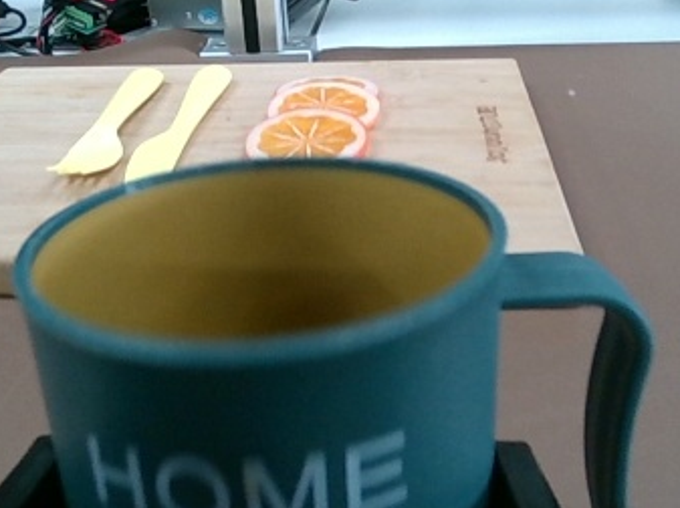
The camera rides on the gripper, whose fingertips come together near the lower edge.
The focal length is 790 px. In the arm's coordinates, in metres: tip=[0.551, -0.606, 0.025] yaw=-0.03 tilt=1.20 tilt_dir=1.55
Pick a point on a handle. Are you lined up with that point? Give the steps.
Handle: pixel (535, 279)
Going straight down, the gripper lands at: (284, 493)
Gap right in the image ~ 0.046 m
Gap up in the image ~ -0.011 m (measured parallel to the ground, though from here the point appears above the landing spot)
Image right, in the arm's axes = (cos(yaw), sin(yaw)) = (cos(-0.03), sin(-0.03)) = (1.000, -0.030)
Image up, in the arm's axes = (-sin(yaw), cos(yaw)) = (0.030, 1.000)
Move = gap right * image right + gap up * image up = 0.046 * (1.000, -0.030) + (-0.011) * (0.030, 1.000) = (0.046, -0.012) m
New position = tip + move = (0.551, -0.606) + (0.046, -0.012) = (0.597, -0.618) m
Length of the move = sqrt(0.046**2 + (-0.012)**2) = 0.048 m
Lined up (within 0.02 m)? 0.048 >= 0.02, so no
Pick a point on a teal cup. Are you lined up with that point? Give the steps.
Teal cup: pixel (253, 382)
Going straight down, the gripper lands at: (284, 493)
Gap right in the image ~ 0.004 m
Gap up in the image ~ -0.046 m (measured parallel to the ground, though from here the point appears above the landing spot)
Image right, in the arm's axes = (cos(yaw), sin(yaw)) = (cos(-0.03), sin(-0.03)) = (1.000, -0.030)
Image up, in the arm's axes = (-sin(yaw), cos(yaw)) = (0.030, 1.000)
Move = gap right * image right + gap up * image up = 0.004 * (1.000, -0.030) + (-0.046) * (0.030, 1.000) = (0.003, -0.046) m
New position = tip + move = (0.551, -0.606) + (0.003, -0.046) = (0.554, -0.652) m
Length of the move = sqrt(0.003**2 + (-0.046)**2) = 0.046 m
Lined up (within 0.02 m)? 0.046 >= 0.02, so no
